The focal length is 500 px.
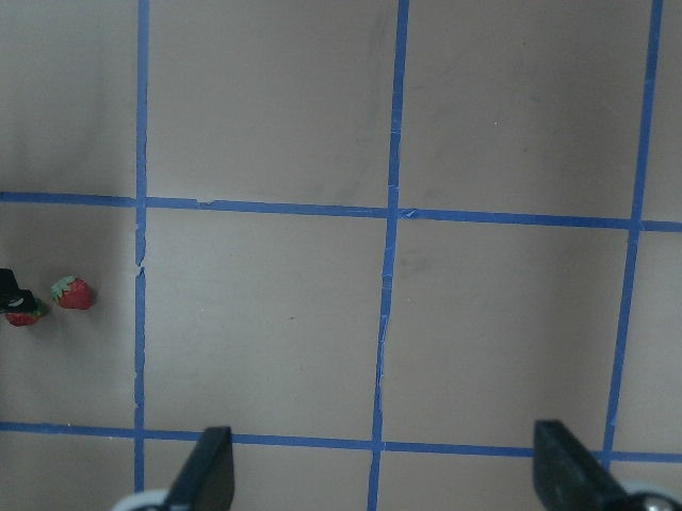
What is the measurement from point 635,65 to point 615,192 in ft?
0.389

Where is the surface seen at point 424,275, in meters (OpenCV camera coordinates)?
(0.081, 0.018, 0.487)

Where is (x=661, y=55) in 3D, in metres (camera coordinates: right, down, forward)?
(0.299, -0.189, 0.460)

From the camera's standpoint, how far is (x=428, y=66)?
463 millimetres

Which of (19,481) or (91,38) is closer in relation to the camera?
(91,38)

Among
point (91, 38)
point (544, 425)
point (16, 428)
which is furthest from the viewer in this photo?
point (16, 428)

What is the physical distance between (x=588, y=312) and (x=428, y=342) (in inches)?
6.34

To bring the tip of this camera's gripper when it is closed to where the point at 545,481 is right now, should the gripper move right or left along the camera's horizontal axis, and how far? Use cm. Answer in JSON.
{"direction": "right", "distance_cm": 4.4}

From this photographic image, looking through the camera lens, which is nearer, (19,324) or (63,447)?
(19,324)

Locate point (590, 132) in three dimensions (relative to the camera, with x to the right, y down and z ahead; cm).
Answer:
(23.6, -11.9, 46.9)

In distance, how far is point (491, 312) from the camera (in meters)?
0.491

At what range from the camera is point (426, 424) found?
505 mm

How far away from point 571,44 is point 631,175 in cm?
13.7

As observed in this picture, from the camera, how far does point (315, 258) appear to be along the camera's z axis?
1.592ft

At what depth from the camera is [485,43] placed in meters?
0.460

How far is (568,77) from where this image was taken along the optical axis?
0.463 m

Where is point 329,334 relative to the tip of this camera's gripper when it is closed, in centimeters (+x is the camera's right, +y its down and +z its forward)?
(-2.5, 2.0, 33.4)

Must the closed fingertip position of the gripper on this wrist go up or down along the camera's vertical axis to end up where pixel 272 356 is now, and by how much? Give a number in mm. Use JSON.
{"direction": "down", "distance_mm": 42}

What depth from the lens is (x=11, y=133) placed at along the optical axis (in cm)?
47.1

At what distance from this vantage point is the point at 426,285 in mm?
488

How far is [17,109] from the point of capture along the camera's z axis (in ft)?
1.538

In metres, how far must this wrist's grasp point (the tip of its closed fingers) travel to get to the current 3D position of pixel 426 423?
0.370

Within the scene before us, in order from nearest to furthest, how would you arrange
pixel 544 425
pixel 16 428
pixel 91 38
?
pixel 544 425, pixel 91 38, pixel 16 428

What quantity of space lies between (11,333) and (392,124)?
0.432 metres

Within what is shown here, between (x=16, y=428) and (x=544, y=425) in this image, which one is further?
(x=16, y=428)

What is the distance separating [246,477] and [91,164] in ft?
1.151

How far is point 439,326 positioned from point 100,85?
1.312 ft
